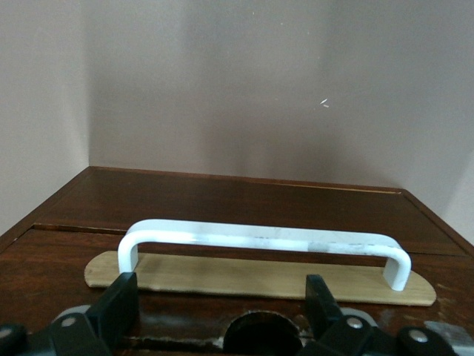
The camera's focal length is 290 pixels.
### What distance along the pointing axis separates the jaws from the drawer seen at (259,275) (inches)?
0.2 inches

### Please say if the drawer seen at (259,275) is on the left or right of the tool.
Right

